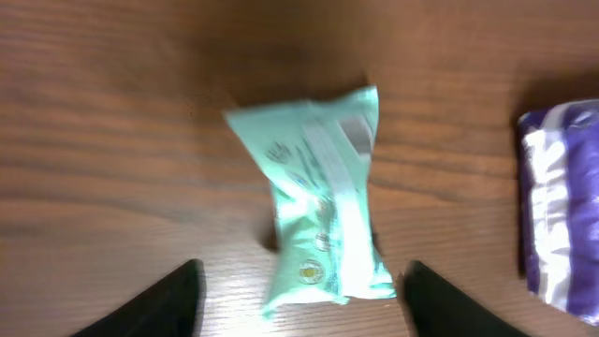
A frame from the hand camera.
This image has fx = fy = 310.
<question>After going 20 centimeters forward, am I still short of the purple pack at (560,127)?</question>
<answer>No</answer>
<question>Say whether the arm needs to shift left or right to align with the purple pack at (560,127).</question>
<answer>Right</answer>
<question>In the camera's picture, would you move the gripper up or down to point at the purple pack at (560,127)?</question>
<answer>Up</answer>
